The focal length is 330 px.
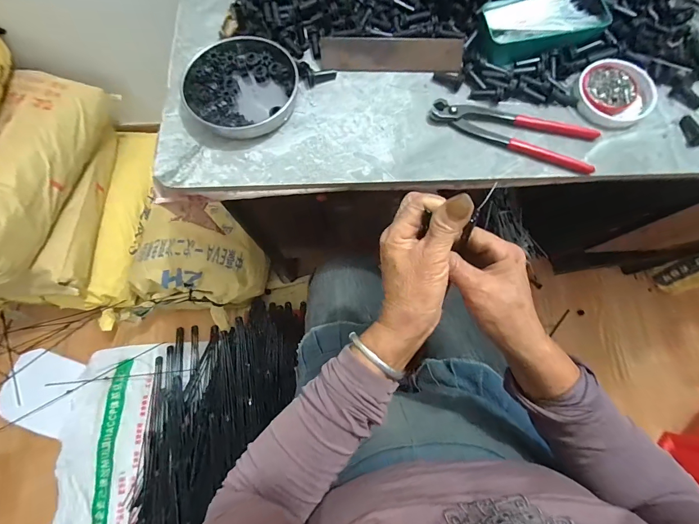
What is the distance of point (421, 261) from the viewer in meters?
0.257

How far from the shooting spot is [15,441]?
1.104 metres

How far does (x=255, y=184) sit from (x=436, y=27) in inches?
12.74

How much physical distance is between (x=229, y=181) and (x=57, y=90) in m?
0.919

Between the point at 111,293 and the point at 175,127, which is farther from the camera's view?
the point at 111,293

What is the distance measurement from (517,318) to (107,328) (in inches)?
47.70

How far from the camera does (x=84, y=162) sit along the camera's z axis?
974 millimetres

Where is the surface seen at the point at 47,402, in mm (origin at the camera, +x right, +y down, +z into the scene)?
(-1020, 474, 1110)

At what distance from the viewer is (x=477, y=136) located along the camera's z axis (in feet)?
1.344

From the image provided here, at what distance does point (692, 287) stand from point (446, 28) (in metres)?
1.401

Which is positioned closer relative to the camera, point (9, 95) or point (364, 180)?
point (364, 180)

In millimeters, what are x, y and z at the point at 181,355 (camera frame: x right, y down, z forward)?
(-572, 318, 1122)

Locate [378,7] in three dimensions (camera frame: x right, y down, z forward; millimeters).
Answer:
(40, -352, 455)

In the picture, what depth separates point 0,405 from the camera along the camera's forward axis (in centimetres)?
112.3

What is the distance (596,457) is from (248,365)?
844 millimetres

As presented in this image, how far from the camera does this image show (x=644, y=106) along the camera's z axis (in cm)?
42.0

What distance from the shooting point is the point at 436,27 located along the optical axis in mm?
445

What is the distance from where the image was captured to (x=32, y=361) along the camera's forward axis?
1.128 metres

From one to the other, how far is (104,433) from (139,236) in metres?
0.657

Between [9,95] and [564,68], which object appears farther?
[9,95]

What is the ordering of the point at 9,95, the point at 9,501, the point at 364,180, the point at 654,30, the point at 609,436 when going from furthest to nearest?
the point at 9,501 → the point at 9,95 → the point at 654,30 → the point at 364,180 → the point at 609,436

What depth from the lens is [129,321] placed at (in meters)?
1.157

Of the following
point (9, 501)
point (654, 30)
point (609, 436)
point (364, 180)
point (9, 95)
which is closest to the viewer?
point (609, 436)
